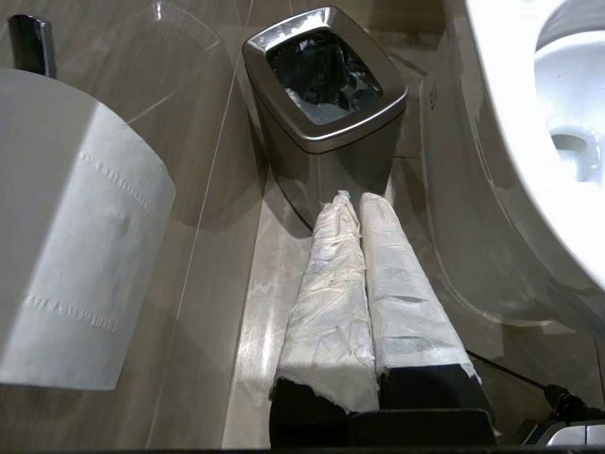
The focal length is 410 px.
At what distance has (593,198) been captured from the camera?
49.5 centimetres

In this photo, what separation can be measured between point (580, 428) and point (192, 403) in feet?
1.38

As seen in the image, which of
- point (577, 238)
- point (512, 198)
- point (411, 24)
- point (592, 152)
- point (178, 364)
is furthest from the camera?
point (411, 24)

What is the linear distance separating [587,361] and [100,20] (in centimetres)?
75.7

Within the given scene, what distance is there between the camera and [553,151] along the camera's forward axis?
1.106 feet

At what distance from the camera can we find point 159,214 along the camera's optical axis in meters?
0.20

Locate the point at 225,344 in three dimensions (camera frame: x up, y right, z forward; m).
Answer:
(-0.177, -0.116, 0.618)

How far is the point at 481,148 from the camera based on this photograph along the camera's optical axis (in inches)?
15.93

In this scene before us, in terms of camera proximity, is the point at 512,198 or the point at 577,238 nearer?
the point at 577,238

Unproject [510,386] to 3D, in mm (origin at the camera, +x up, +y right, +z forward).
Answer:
(-247, 321, 612)

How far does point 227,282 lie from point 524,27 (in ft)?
1.59

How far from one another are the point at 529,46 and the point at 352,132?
0.22m

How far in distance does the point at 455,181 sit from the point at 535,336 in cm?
29.7

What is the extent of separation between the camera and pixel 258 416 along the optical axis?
0.64 metres

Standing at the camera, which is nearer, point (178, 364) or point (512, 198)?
point (512, 198)

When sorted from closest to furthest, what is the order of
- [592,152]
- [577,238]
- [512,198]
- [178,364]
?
[577,238] < [512,198] < [178,364] < [592,152]

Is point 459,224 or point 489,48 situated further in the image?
point 459,224

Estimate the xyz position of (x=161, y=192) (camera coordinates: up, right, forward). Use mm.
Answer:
(17, -66, 196)

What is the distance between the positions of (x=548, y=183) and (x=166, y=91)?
339 mm

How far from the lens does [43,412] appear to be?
0.839ft

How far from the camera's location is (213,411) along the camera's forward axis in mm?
573

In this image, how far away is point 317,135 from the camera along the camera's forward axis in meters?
0.53

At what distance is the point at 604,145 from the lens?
53.2 centimetres
